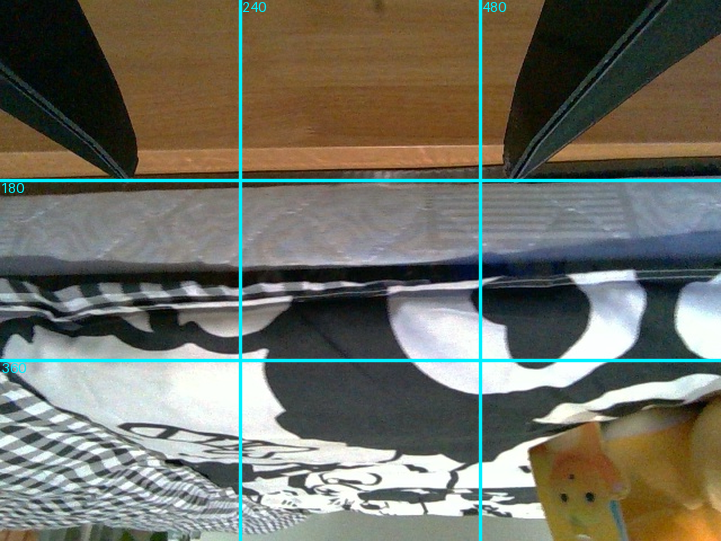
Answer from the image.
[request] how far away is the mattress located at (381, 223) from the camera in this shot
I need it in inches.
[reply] Depth: 9.5 in.
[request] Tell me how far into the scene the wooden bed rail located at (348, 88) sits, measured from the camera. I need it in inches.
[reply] Roughly 10.5 in from the viewpoint.
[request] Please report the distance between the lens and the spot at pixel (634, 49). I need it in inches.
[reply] The depth is 2.4 in.
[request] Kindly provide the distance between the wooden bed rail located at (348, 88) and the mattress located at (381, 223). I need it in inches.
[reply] Approximately 3.5 in.
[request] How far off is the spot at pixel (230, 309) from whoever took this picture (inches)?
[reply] The camera is 8.9 in from the spot at pixel (230, 309).
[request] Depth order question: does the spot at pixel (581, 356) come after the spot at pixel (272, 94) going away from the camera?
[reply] No.
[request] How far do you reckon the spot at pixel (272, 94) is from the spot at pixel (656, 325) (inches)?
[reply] Around 9.4 in, point to point.
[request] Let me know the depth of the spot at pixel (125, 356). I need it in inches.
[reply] 9.0 in or so.
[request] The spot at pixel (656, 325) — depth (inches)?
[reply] 8.2 in, roughly.
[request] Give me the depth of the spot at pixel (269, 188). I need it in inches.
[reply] It's roughly 10.2 in from the lens.
